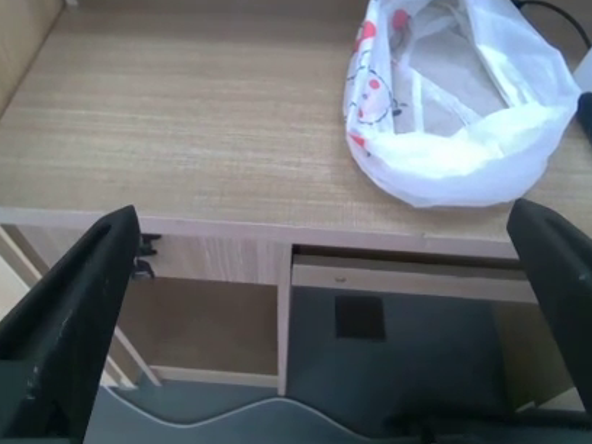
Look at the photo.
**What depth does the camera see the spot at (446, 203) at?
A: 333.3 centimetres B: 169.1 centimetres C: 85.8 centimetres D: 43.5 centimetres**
D

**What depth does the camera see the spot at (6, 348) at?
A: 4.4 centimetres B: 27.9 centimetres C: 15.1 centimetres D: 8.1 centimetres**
D

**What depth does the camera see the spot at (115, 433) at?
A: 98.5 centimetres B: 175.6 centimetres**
A

